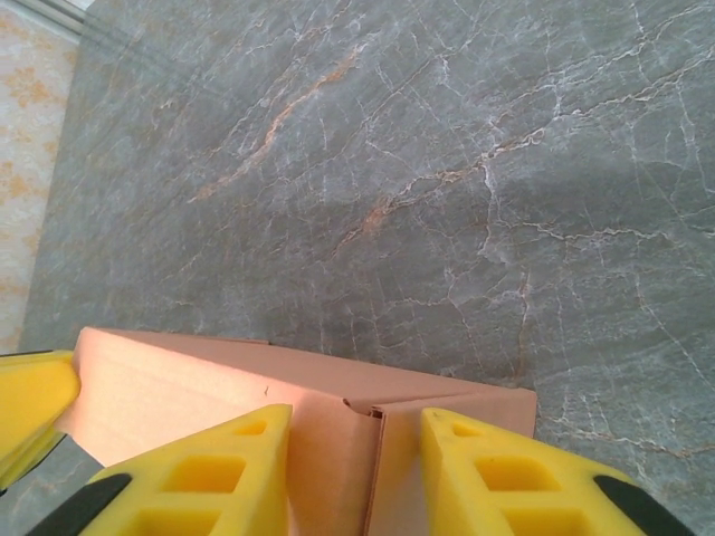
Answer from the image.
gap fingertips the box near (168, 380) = 2.8 in
